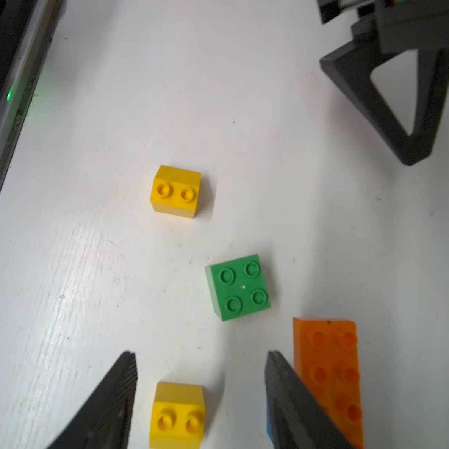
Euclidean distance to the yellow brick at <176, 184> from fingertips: 11 centimetres
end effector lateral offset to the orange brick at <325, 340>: 7 centimetres right
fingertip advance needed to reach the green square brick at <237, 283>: 6 centimetres
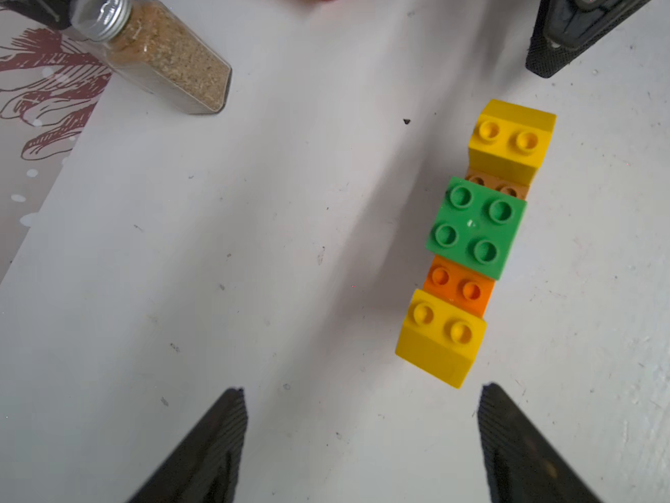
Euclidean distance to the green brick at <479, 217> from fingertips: 8 centimetres
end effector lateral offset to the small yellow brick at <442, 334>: 3 centimetres right
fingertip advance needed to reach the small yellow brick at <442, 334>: 4 centimetres
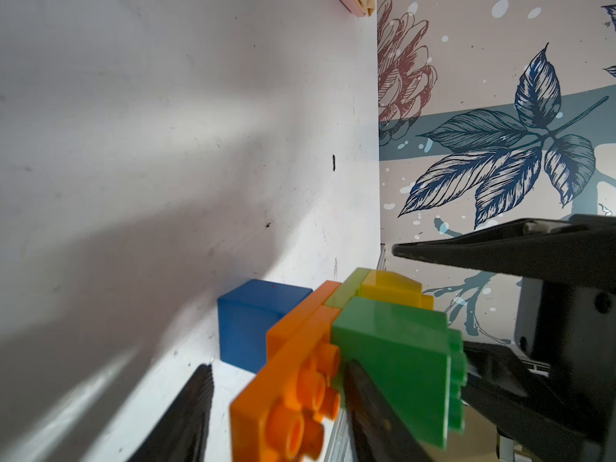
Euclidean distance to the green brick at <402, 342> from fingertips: 4 centimetres
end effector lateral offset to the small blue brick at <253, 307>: 1 centimetre left
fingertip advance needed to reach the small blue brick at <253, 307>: 3 centimetres
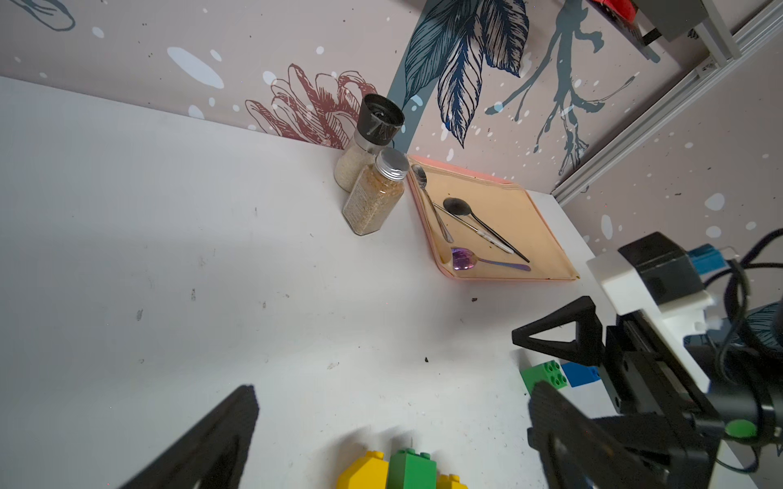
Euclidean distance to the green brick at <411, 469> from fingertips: 19 centimetres
